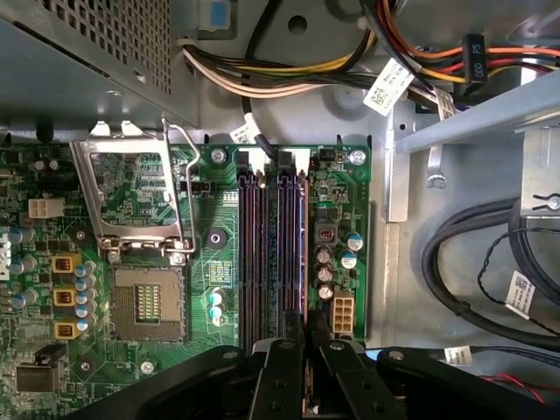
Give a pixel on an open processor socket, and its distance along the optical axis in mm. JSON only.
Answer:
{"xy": [150, 302], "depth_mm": 189}

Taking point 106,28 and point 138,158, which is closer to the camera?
point 106,28

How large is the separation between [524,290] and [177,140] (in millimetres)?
206

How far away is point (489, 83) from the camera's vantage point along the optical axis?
6.78 inches

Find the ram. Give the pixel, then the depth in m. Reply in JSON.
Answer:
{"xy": [304, 254], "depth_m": 0.173}

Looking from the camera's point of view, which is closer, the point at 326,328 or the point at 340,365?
the point at 340,365

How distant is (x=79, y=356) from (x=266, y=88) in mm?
182

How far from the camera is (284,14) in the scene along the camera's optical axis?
0.603 feet

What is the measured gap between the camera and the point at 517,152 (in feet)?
0.61

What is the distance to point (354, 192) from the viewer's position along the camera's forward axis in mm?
181

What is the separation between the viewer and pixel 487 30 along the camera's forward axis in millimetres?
148

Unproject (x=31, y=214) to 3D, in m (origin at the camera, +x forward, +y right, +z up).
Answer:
(0.176, -0.128, -0.001)

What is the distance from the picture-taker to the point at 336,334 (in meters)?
0.18

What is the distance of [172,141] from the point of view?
0.19m

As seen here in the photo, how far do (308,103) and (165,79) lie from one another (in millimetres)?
77

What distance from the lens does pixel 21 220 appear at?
0.18 m

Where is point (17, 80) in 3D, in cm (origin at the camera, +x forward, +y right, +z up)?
(10.3, -7.9, 4.0)

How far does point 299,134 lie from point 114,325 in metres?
0.15

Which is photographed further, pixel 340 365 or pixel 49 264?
pixel 49 264
